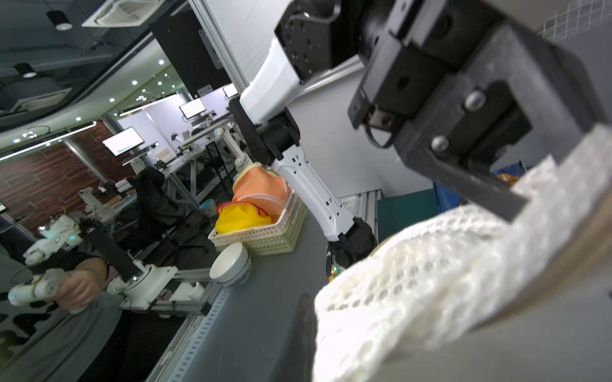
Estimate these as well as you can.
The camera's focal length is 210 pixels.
Operator: Say the depth of point 500,115.
(a) 5.2 cm (b) 7.3 cm (c) 3.7 cm (d) 10.2 cm
Robot: d
Operator: Where along the depth axis is point 268,154, counting from the camera?
(a) 39.0 cm (b) 19.8 cm (c) 27.8 cm
Robot: a
Operator: Determine the distance from point 88,349 to point 500,115.
(a) 104.5 cm (b) 210.9 cm
Robot: a
Operator: Say the depth of point 337,339.
(a) 19.1 cm (b) 6.8 cm (c) 11.4 cm
Robot: b
Operator: If I'm looking through this camera, how far away is point 241,343?
(a) 50.9 cm (b) 28.9 cm
Robot: a
